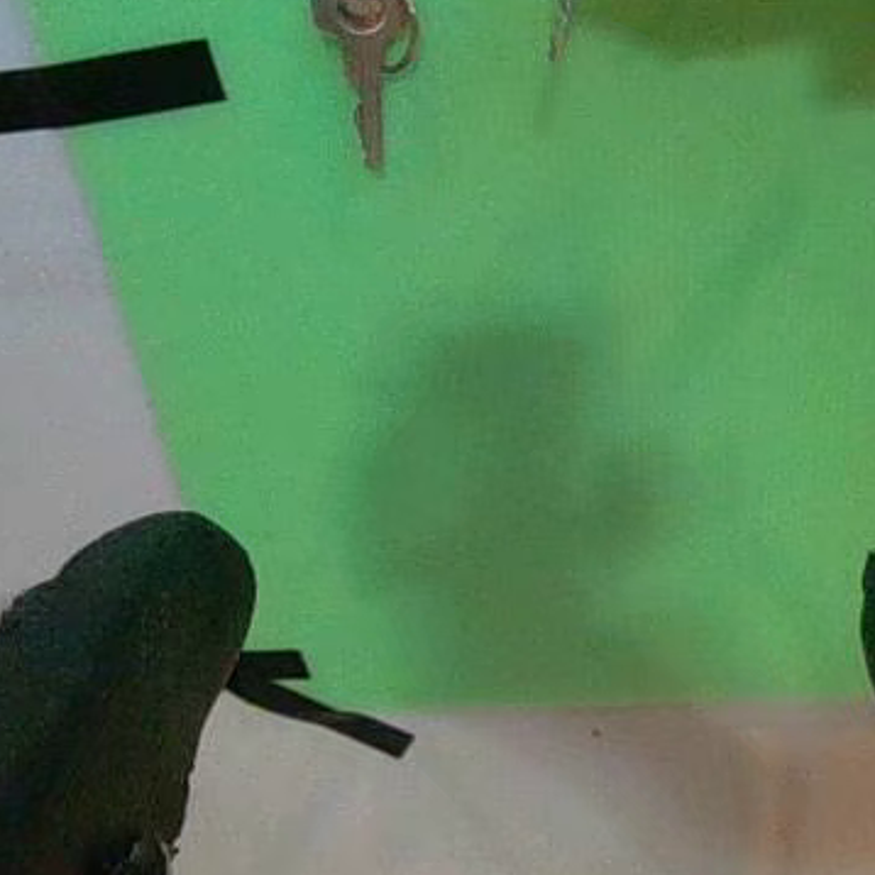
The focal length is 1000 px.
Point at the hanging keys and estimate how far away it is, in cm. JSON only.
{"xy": [365, 28], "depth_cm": 25.3}
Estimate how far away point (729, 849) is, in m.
0.442
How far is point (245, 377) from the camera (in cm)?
32.1
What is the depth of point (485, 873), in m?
0.463
